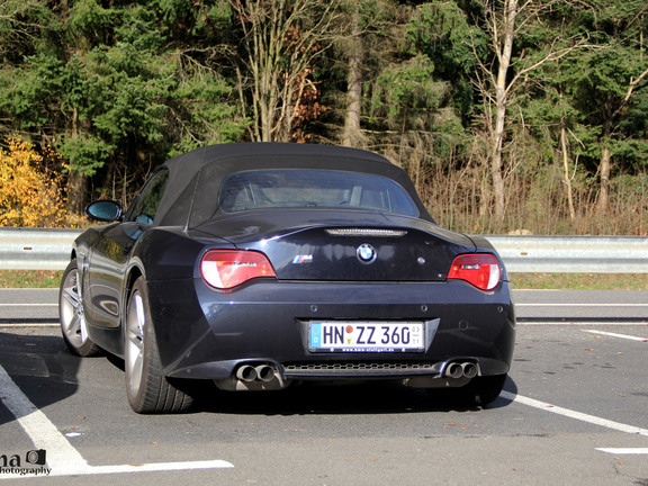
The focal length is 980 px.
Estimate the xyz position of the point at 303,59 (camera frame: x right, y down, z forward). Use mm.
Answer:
(-633, -5596, 29936)

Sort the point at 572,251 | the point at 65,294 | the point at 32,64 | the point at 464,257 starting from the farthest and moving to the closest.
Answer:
the point at 32,64 > the point at 572,251 > the point at 65,294 > the point at 464,257

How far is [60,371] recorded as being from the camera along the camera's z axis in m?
6.77

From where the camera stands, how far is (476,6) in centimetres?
3686

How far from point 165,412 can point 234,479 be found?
1.43 metres

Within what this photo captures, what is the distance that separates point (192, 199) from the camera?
5.67 metres

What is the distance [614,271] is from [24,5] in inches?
834

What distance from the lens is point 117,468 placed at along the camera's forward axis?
4.19 metres

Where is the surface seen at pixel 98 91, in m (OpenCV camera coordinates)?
(-5.81, -3.89, 25.31)

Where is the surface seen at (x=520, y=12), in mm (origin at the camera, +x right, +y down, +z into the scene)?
(7276, -8527, 36486)

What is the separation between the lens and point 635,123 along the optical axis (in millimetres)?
41436

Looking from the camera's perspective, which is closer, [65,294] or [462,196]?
[65,294]

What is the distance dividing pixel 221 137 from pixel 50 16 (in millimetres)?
5729

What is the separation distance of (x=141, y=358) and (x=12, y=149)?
1906cm

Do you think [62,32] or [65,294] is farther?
[62,32]

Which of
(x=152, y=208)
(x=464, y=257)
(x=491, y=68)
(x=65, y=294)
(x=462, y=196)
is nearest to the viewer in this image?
(x=464, y=257)

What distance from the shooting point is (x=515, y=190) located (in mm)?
18977

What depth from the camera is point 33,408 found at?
5457 mm

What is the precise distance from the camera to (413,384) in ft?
17.3

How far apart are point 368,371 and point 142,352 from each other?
4.13ft

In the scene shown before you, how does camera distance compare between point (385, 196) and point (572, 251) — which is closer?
point (385, 196)

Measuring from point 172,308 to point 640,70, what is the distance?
36.9m

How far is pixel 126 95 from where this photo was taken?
82.2 feet
